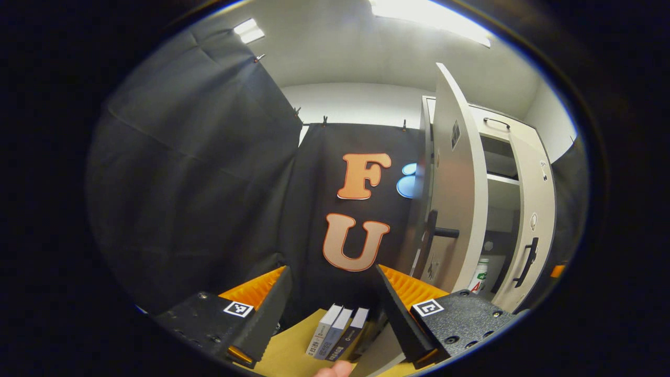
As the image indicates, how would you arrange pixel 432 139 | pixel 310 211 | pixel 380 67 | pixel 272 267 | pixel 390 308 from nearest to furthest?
pixel 390 308
pixel 432 139
pixel 272 267
pixel 310 211
pixel 380 67

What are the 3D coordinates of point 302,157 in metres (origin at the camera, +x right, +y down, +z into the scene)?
(-0.173, -0.219, 0.919)

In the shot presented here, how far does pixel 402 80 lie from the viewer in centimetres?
114.0

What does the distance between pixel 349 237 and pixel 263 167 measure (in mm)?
528

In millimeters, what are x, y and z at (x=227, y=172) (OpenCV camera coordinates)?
(-358, -73, 482)

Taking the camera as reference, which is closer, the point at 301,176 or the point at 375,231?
the point at 375,231

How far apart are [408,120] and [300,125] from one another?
0.680 meters

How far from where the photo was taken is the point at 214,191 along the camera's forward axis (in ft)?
1.438

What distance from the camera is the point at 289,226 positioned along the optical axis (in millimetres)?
788

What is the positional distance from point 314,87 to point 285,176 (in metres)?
1.156

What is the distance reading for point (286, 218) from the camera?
79.5 cm

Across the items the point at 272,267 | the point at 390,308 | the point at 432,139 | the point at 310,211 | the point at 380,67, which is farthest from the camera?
the point at 380,67

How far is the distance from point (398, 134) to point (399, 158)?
0.600 feet

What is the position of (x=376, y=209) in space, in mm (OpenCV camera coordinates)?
(201, 98, 765)

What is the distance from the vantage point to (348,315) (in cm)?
37.4

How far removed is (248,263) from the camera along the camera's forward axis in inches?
22.99

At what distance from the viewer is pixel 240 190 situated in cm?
54.5

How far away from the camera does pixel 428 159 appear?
0.343 meters

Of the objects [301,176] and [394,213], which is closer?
[394,213]

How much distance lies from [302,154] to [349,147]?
275 mm

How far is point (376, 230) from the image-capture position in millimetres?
732

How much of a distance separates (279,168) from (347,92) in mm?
1002
